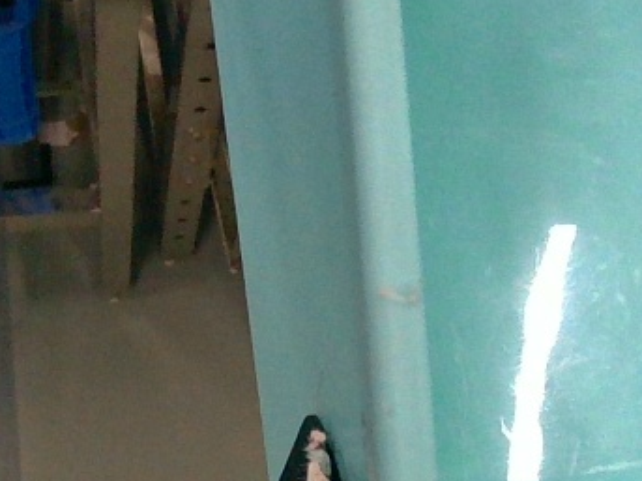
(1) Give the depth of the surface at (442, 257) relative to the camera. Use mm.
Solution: 160 mm, roughly.
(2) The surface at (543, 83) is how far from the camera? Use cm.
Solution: Roughly 17 cm.
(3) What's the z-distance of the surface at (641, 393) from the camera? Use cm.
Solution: 17 cm.
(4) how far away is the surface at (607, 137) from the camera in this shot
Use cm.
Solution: Maybe 18 cm.
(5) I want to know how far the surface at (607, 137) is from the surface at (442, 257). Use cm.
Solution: 5 cm or so.
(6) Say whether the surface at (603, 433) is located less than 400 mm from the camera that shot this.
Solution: Yes.
